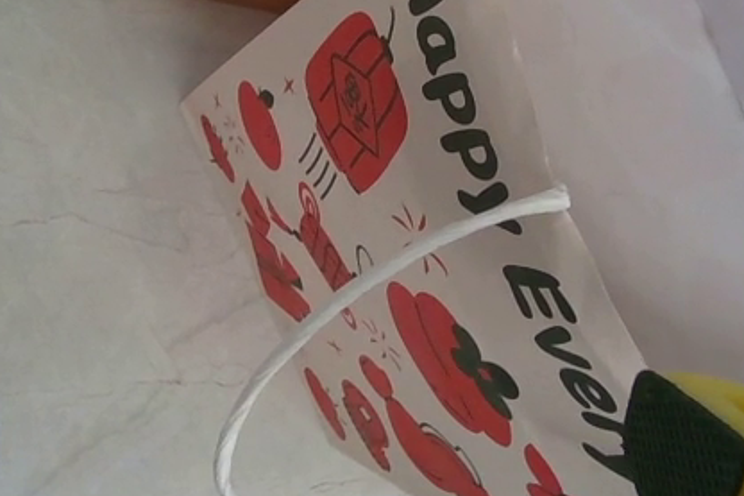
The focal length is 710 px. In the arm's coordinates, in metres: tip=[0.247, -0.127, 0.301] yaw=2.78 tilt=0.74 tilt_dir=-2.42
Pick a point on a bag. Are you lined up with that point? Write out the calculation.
Bag: at (449, 25)
Going straight down, the gripper lands at: (84, 314)
Offset right in the image ~ 0.049 m
Offset up in the image ~ 0.072 m
Image right, in the arm's axes = (cos(yaw), sin(yaw)) = (cos(2.78), sin(2.78)) = (-0.935, 0.354)
Image up, in the arm's axes = (-sin(yaw), cos(yaw)) = (-0.354, -0.935)
Move = offset right * image right + offset up * image up = 0.049 * (-0.935, 0.354) + 0.072 * (-0.354, -0.935) = (-0.071, -0.050) m
New position = tip + move = (0.247, -0.127) + (-0.071, -0.050) = (0.176, -0.177) m
Length of the move = sqrt((-0.071)**2 + (-0.050)**2) = 0.087 m
Lined up (within 0.02 m)? 0.087 >= 0.02, so no
